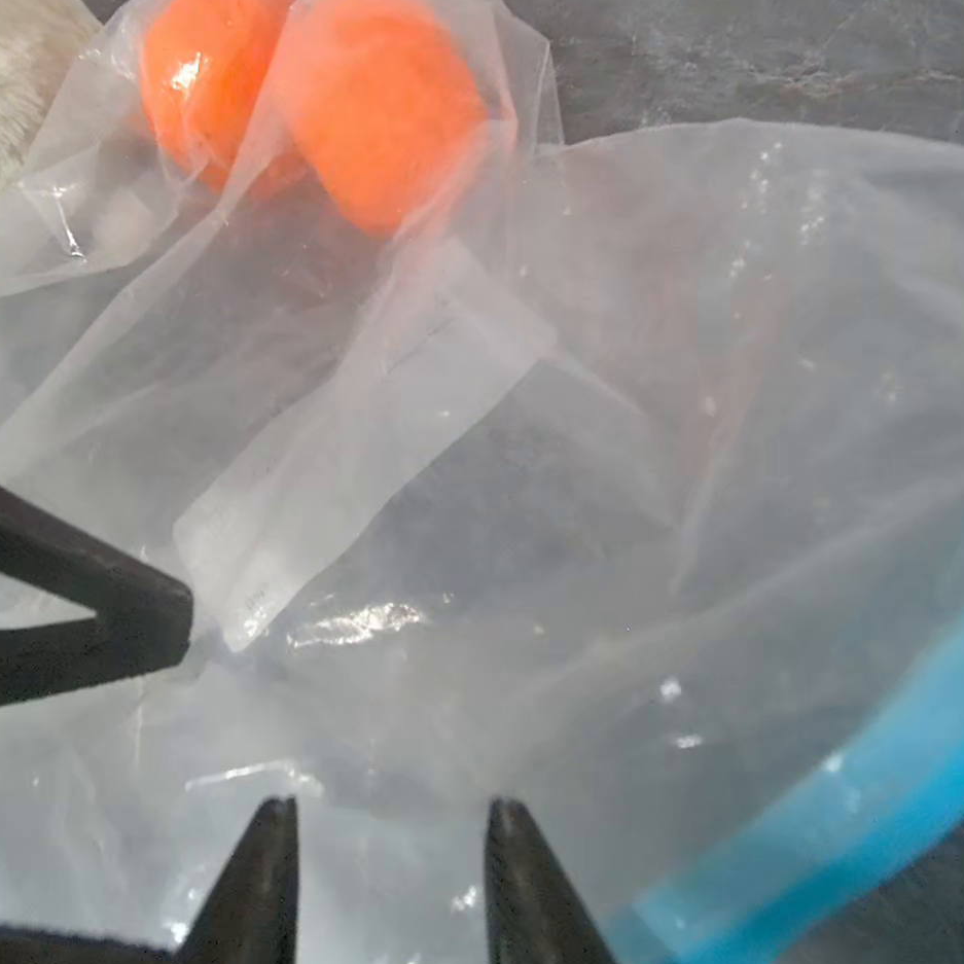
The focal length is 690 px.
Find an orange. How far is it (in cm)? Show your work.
Location: (211, 37)
Endpoints: (142, 49), (260, 91)
Span in the image = √((260 - 142)² + (91 - 49)²) = 125 px
Actual span ≈ 4.5 cm
Distance = focal length · actual span / span in the image = 690 · 4.5 / 125 = 24.8 cm
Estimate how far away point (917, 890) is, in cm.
13.9
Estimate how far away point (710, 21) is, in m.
0.240
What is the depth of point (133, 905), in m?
0.193
